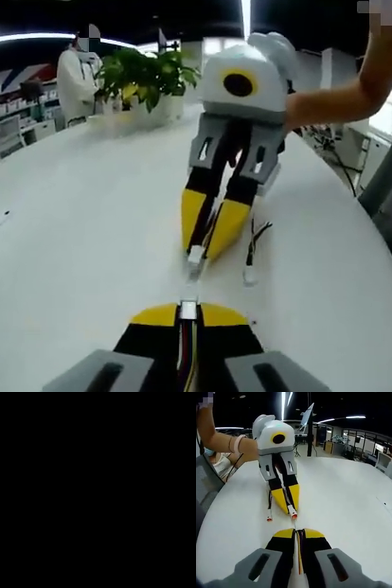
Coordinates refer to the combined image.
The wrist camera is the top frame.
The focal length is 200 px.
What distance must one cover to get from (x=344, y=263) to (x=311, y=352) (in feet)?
0.37

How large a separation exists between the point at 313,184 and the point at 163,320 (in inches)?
13.64

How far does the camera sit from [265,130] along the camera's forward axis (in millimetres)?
172

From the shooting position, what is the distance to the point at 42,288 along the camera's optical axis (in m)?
0.13

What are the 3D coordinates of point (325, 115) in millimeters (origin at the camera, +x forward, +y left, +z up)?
(249, -204, 132)

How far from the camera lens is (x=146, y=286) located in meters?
0.15

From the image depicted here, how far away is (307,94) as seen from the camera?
24.4cm

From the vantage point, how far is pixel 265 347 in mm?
102

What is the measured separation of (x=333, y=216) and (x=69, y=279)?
332 millimetres

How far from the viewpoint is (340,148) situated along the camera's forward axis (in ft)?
9.60

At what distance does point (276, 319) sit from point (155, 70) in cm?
70.1

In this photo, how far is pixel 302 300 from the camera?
0.13 metres

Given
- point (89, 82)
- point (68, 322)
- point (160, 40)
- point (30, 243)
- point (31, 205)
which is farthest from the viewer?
point (160, 40)

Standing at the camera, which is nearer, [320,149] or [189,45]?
[320,149]

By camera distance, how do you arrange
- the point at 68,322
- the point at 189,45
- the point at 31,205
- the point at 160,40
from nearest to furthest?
the point at 68,322 → the point at 31,205 → the point at 160,40 → the point at 189,45

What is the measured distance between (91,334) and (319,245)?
0.776 feet

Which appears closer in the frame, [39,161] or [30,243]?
[30,243]

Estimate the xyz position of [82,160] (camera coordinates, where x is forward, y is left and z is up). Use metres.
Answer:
(0.419, 0.272, 0.090)

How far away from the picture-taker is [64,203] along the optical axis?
0.840 ft

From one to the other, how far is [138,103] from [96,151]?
0.23 metres

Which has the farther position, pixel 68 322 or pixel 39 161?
pixel 39 161

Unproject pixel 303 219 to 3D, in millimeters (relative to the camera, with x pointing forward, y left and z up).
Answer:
(231, -140, -28)

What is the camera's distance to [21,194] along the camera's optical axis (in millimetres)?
284
